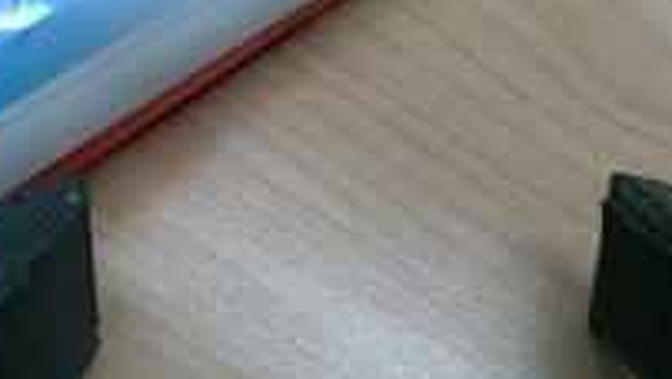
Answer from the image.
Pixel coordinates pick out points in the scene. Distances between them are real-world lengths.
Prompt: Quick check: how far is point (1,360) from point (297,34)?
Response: approximately 8.7 centimetres

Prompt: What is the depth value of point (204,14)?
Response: approximately 10.6 centimetres

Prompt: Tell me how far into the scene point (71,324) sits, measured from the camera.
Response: approximately 7.9 centimetres

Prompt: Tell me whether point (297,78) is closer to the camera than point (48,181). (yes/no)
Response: no

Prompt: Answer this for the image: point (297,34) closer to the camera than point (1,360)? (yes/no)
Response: no

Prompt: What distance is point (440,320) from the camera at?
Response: approximately 10.8 centimetres

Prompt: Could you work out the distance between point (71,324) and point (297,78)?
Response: approximately 6.3 centimetres

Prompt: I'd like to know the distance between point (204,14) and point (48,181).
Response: approximately 3.3 centimetres

